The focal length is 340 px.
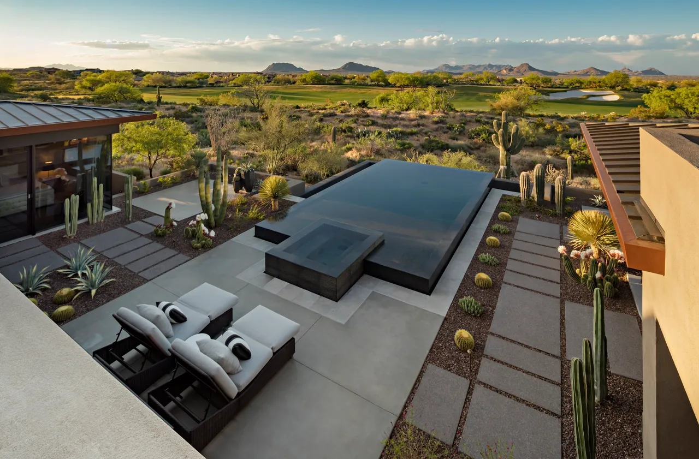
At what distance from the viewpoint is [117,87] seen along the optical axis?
49156 millimetres

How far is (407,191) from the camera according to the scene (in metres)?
11.1

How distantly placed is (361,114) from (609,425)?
121 ft

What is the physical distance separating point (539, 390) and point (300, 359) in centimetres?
309

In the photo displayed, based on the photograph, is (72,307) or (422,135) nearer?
(72,307)

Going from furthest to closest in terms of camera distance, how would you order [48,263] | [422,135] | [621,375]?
[422,135]
[48,263]
[621,375]

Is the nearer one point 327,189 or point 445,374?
point 445,374

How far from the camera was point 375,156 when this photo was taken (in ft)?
65.0

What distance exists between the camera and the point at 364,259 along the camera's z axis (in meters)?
6.84

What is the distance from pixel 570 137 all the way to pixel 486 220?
27686mm

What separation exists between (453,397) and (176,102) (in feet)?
176

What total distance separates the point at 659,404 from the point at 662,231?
149 cm

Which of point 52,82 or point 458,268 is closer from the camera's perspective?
point 458,268

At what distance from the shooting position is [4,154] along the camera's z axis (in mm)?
7156

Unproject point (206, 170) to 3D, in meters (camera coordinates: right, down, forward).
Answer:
(-3.73, -1.55, 8.86)

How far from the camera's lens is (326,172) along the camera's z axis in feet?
45.3

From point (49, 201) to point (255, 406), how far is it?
7.93m

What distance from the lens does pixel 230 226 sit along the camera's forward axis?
8734 mm

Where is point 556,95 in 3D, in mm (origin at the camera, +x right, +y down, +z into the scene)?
(38165, -24805, 62875)

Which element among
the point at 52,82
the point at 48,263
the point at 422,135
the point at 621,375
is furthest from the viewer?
the point at 52,82

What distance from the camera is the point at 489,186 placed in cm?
1211

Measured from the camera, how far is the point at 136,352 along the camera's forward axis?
181 inches

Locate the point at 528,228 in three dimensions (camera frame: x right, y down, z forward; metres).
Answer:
(4.83, -0.01, 9.16)
